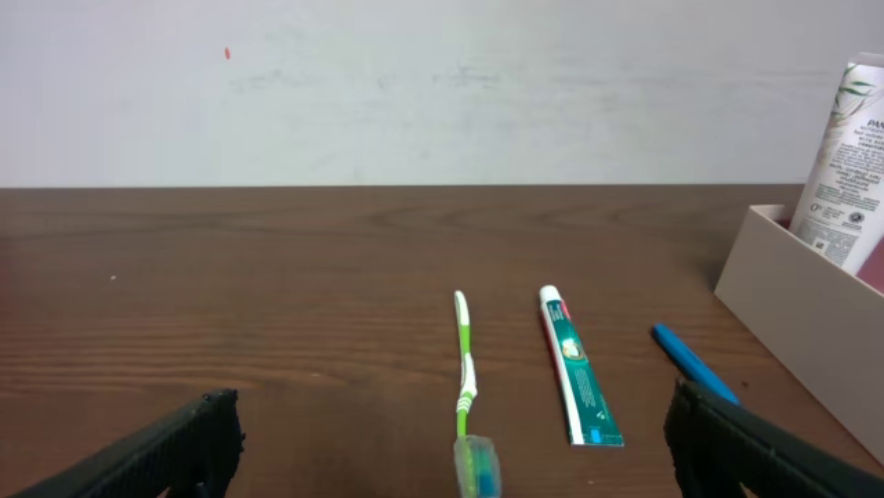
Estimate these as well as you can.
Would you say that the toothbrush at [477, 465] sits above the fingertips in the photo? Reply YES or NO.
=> NO.
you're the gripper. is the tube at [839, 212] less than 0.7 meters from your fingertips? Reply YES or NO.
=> YES
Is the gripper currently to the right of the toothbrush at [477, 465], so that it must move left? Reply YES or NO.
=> NO
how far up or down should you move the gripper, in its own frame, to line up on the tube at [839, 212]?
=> Down by 4.4 centimeters.
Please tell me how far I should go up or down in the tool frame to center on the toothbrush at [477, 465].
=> Down by 14.8 centimeters.
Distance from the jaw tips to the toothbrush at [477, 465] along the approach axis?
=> 10.2 centimeters.
